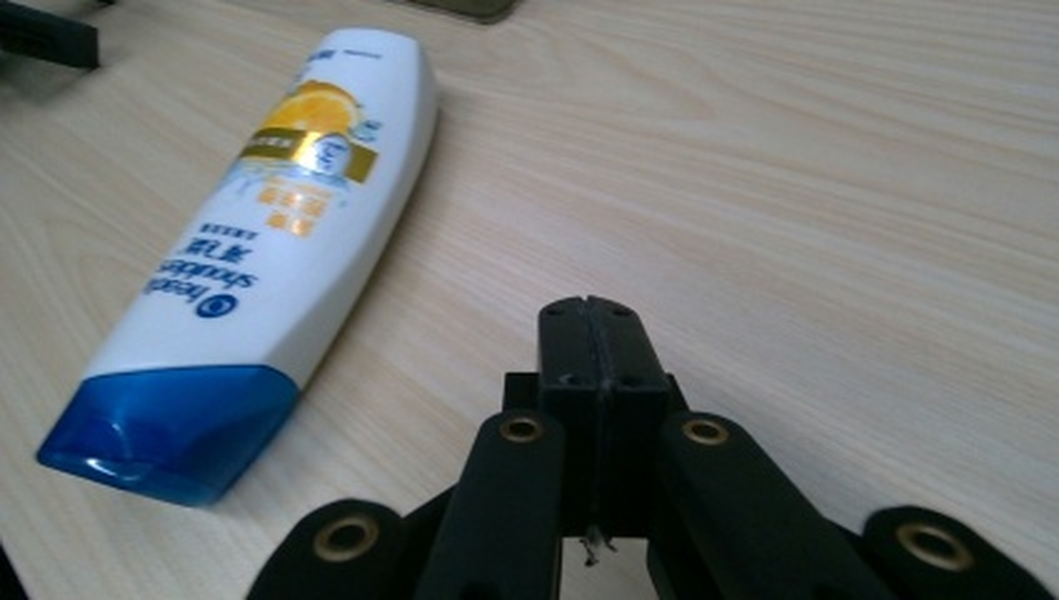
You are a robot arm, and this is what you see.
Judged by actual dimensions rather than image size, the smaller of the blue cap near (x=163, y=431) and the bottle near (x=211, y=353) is the blue cap.
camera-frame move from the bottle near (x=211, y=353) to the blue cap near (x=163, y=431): 0.3in to the left, 0.7in down and 0.3in back
